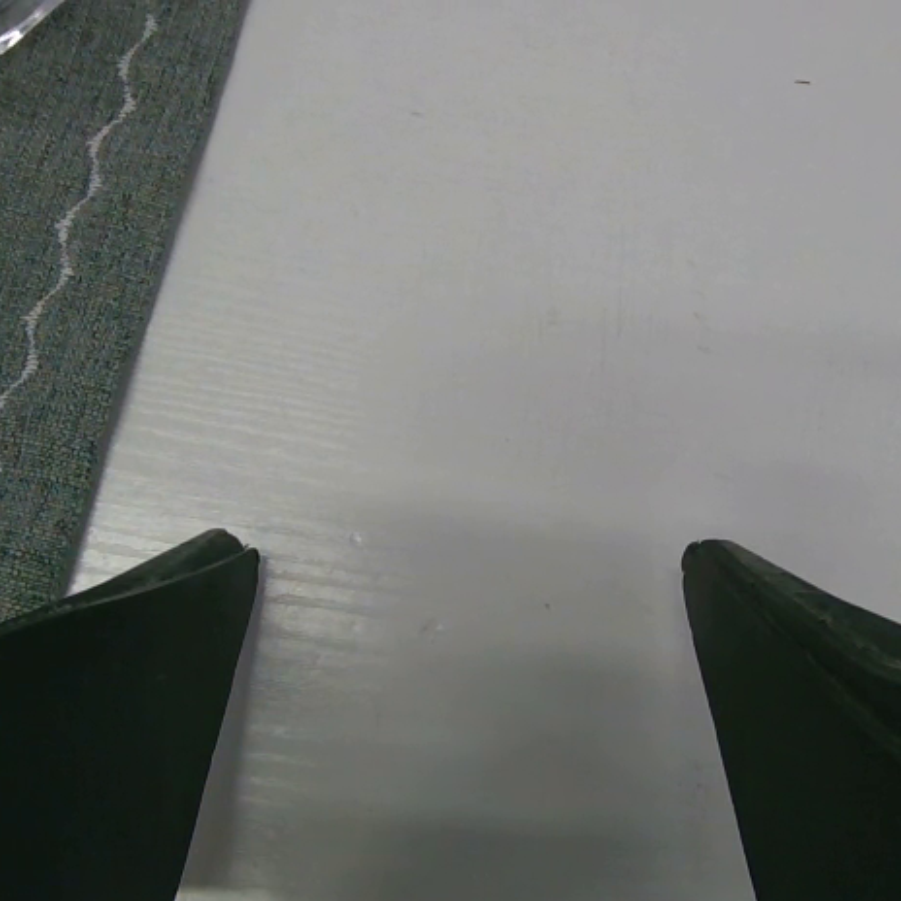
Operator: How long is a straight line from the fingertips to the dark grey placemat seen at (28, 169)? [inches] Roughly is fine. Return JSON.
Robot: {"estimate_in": 5}
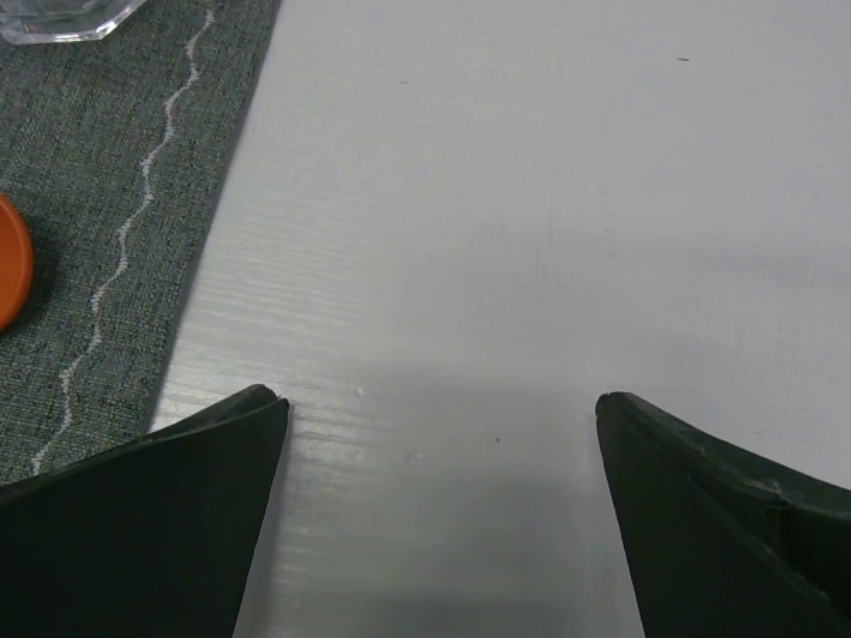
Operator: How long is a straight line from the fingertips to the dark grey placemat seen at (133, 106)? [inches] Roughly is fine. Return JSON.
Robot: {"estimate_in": 5}
